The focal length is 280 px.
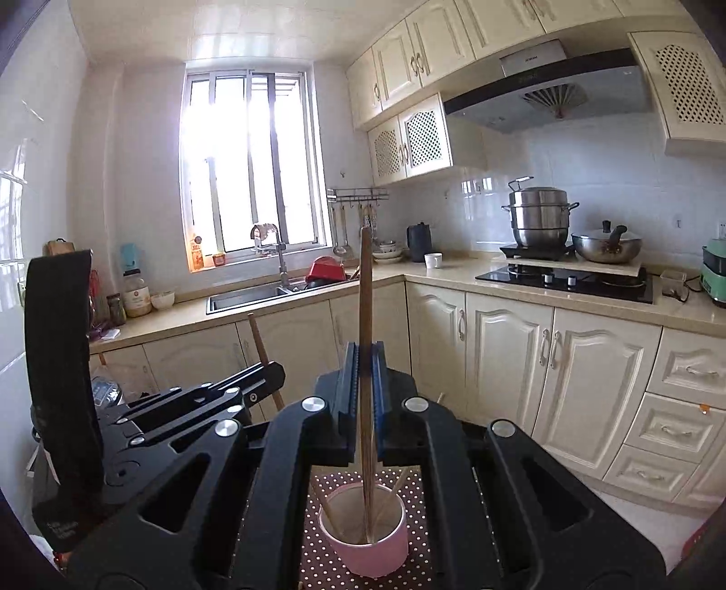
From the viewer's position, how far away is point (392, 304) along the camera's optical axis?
1592 mm

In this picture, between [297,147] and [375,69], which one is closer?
[375,69]

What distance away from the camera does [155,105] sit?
1.186m

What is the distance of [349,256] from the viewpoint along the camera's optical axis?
204.7 centimetres

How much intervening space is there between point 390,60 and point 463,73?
0.610 m

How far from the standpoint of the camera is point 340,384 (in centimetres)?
9.8

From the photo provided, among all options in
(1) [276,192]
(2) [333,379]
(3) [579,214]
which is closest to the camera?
(2) [333,379]

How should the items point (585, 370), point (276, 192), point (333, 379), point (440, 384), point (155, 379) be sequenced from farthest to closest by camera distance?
point (276, 192) > point (440, 384) > point (155, 379) > point (585, 370) > point (333, 379)

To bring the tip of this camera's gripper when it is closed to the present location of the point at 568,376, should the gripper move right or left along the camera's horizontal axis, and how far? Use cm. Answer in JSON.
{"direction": "right", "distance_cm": 75.6}

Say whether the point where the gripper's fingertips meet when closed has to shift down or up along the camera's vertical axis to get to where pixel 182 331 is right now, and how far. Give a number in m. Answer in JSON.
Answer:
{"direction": "down", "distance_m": 0.169}

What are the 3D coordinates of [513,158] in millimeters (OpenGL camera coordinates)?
(881, 725, -1365)

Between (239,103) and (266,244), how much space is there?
3.577ft

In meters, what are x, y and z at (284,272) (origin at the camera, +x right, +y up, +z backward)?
(-0.491, 0.062, -1.703)

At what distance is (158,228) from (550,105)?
2.145 m

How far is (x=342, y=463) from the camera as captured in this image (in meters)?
0.074

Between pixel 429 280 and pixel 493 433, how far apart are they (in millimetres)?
1321

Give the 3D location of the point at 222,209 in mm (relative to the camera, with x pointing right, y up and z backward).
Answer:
(-918, 473, -1631)

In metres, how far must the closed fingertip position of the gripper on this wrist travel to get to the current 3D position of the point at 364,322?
0.018

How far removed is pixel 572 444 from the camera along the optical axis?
756mm

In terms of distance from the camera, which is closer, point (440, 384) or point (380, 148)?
point (440, 384)

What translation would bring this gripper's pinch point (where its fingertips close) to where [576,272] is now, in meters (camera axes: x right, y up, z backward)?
(0.816, 0.073, -0.721)

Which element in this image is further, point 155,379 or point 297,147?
point 297,147

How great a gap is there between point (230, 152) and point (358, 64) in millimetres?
1149

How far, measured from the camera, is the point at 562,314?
798mm

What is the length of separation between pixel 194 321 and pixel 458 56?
1.696m

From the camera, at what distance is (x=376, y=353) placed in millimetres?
120

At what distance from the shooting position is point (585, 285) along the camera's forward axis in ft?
2.701
